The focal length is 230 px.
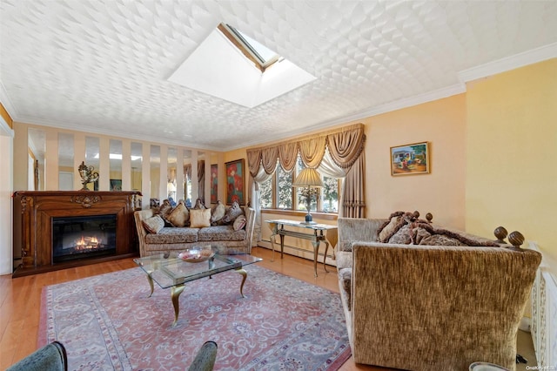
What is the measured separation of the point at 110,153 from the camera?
4688mm

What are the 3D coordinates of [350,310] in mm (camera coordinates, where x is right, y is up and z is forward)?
(535, -930, 1696)

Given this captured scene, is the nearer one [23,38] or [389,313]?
[389,313]

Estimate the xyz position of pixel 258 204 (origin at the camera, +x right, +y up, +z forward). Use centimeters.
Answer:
(-46, -44, 534)

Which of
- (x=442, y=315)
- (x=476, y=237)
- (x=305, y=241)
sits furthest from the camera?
(x=305, y=241)

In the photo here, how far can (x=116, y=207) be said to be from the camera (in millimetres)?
4379

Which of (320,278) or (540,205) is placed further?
(320,278)

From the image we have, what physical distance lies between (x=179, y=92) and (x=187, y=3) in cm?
147

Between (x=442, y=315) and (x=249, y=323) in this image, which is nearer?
(x=442, y=315)

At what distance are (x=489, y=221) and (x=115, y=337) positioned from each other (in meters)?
3.60

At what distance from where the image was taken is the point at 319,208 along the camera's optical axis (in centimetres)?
423

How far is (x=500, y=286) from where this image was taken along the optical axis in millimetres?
1306

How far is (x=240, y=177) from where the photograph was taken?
5.73m

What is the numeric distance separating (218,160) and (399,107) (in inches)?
178

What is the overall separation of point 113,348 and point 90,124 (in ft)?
12.9

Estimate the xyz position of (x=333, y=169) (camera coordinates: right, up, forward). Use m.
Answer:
(0.93, 0.27, 3.82)

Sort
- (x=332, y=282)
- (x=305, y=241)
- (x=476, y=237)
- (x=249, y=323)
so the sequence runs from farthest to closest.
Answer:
1. (x=305, y=241)
2. (x=332, y=282)
3. (x=249, y=323)
4. (x=476, y=237)

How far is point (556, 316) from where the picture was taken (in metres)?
1.15

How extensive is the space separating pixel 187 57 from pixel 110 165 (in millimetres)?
3592

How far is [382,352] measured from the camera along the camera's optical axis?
155cm

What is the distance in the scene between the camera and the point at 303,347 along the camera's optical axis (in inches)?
71.7

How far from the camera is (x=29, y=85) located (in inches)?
104

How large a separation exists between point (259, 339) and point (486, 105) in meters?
3.07
